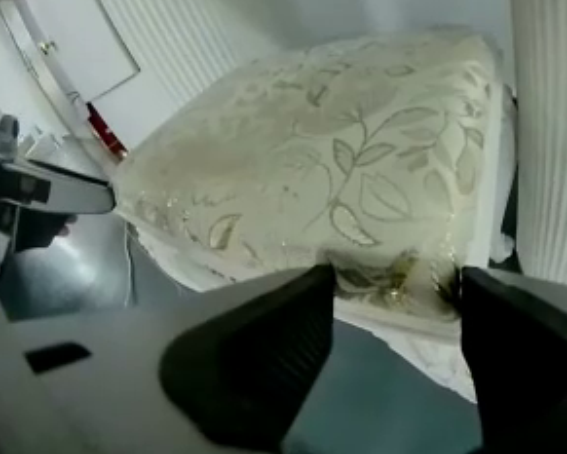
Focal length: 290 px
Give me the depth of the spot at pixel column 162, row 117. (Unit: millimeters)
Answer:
465 mm
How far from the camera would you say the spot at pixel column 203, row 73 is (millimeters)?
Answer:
417 mm
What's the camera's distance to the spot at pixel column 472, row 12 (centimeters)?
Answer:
42.5 cm
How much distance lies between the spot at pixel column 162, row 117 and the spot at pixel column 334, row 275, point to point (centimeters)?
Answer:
45.0 cm
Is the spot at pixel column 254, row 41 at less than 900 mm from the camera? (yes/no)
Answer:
Yes
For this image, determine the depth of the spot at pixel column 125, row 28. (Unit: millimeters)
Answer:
351 mm
